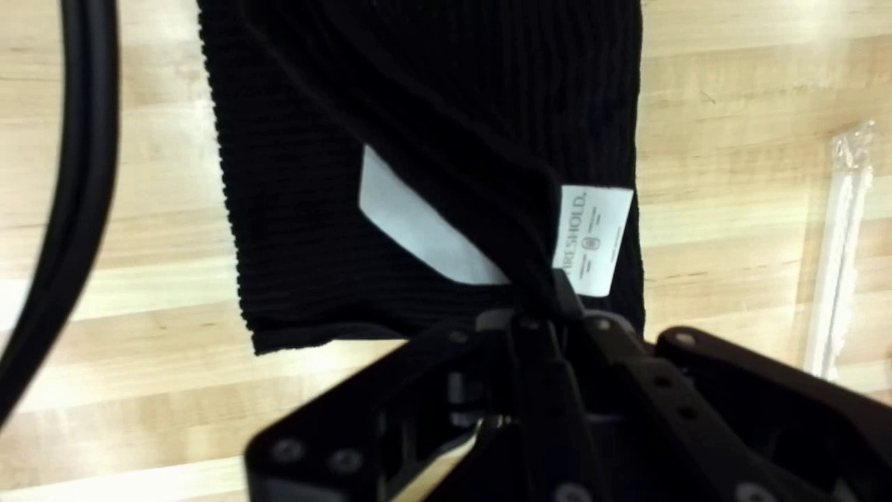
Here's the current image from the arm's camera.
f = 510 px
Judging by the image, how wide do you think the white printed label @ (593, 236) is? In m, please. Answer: Approximately 0.021 m.
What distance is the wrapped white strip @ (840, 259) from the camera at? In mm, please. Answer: It's about 308 mm away.
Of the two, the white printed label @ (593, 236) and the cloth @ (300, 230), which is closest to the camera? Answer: It's the white printed label.
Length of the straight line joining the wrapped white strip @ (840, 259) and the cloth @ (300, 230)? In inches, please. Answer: ~12.4 in
